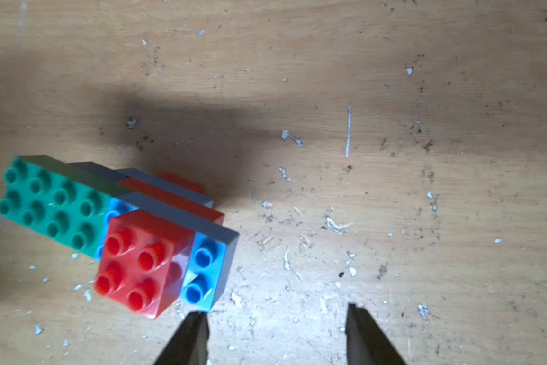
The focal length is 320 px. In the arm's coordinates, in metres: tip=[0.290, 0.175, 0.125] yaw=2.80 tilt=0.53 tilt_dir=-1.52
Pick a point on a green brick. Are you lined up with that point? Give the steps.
Green brick: pixel (56, 199)
Spot straight below the gripper: (307, 234)
Offset right in the picture ≈ -0.116 m
Offset up in the picture ≈ 0.028 m
Picture right, in the arm's axes = (cos(yaw), sin(yaw)) = (cos(2.80), sin(2.80)) = (-0.942, 0.335)
Picture up, in the arm's axes = (-sin(yaw), cos(yaw)) = (-0.335, -0.942)
Move = offset right × picture right + offset up × picture up = -0.116 × (-0.942, 0.335) + 0.028 × (-0.335, -0.942) = (0.100, -0.065) m
New position = tip + move = (0.290, 0.175) + (0.100, -0.065) = (0.390, 0.110) m
Distance to move = √(0.100² + (-0.065)²) = 0.119 m
Lined up (within 0.02 m)? 0.119 ≥ 0.02, so no
